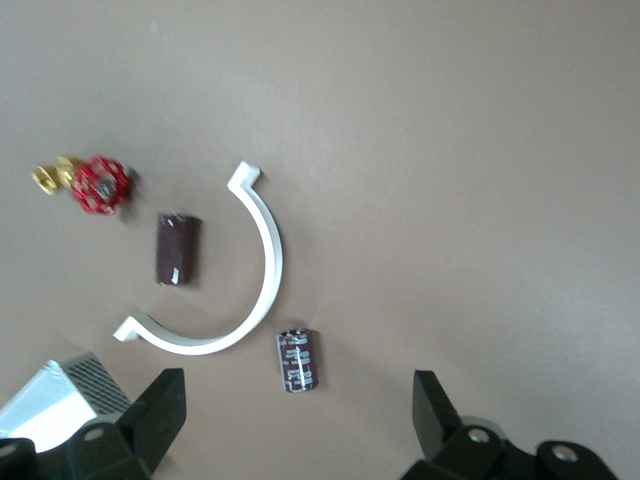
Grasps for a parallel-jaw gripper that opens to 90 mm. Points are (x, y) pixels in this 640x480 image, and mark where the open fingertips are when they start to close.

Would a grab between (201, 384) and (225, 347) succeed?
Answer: No

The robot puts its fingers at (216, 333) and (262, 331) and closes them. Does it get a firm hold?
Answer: No

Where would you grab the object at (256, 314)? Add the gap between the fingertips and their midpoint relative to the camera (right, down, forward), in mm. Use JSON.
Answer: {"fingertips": [[245, 304], [271, 328]], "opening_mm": 31, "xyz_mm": [-57, 63, 339]}

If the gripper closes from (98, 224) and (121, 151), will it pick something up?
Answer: Yes

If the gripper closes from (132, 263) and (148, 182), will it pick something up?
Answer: No

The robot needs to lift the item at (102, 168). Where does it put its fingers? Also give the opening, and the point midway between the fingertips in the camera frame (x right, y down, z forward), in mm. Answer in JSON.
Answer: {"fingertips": [[104, 227], [113, 146]], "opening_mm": 73, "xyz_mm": [-192, -51, 344]}

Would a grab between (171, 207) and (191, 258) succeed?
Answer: No

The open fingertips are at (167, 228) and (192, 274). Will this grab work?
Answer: No

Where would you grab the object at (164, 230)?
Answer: [[150, 250], [211, 249]]

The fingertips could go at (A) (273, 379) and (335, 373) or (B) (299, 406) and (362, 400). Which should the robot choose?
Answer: A

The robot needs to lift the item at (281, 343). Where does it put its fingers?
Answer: [[273, 358], [329, 354]]

